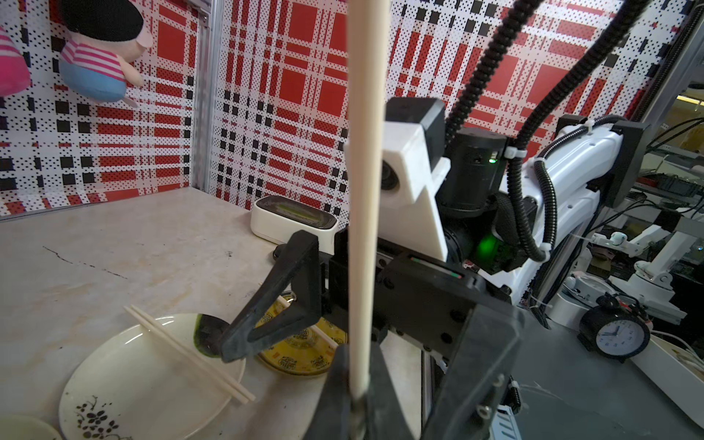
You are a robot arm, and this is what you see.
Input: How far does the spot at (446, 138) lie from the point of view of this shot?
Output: about 5 inches
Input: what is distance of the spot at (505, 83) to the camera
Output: about 21 inches
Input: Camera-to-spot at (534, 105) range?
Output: about 21 inches
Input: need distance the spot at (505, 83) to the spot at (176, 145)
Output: about 33 inches
